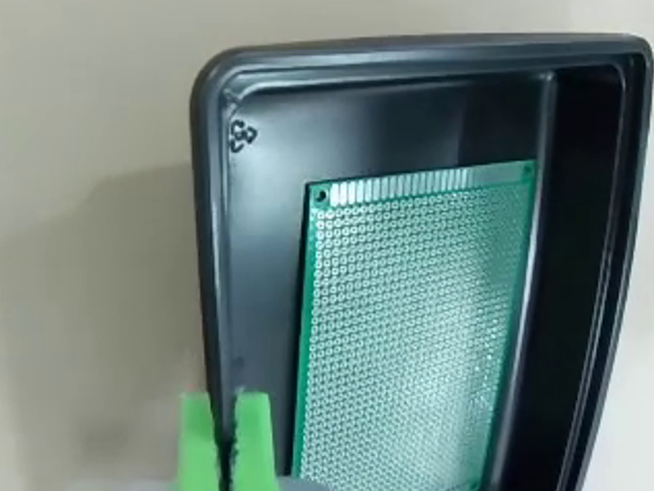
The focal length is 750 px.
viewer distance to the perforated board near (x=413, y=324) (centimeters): 20.7
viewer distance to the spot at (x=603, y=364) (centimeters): 21.9
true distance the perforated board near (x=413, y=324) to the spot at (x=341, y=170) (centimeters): 5.4
